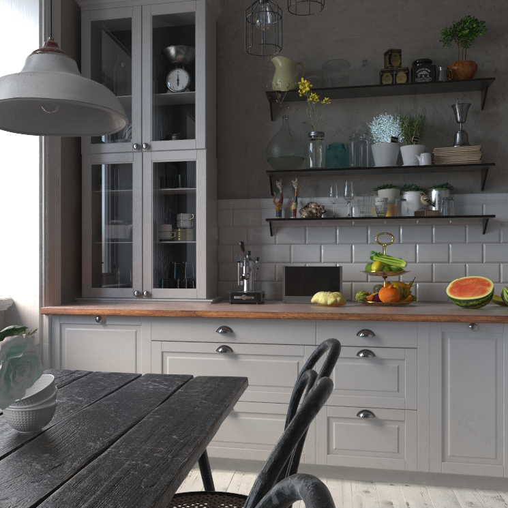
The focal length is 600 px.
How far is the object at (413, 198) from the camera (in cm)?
369.8
